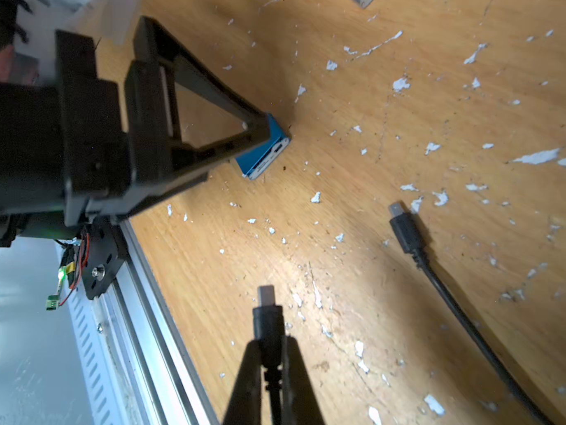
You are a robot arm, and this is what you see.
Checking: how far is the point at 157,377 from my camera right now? 23.3 cm
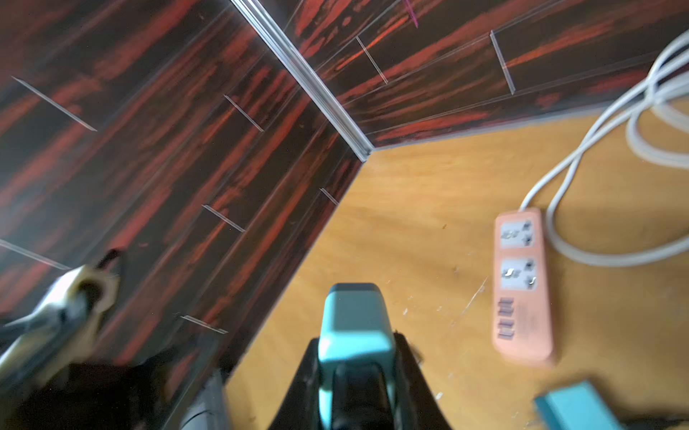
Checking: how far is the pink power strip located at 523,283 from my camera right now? 25.8 cm
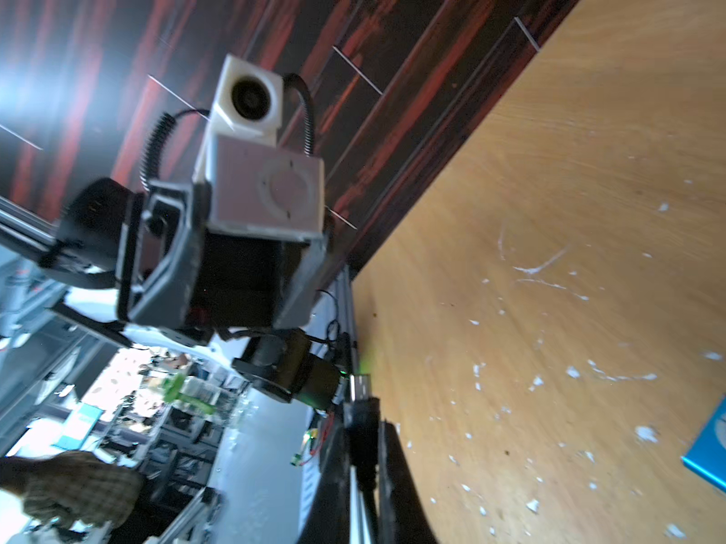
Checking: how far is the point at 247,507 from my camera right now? 51.8 cm
